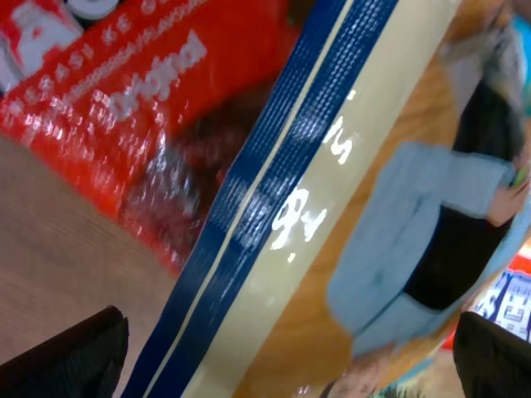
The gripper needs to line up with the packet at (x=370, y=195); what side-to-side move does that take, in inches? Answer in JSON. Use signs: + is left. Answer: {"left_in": -0.6}
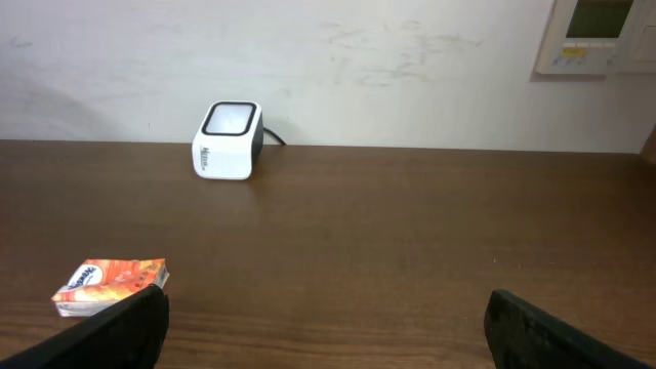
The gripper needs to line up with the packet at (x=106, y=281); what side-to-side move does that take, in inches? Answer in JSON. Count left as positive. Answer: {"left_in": 7.6}
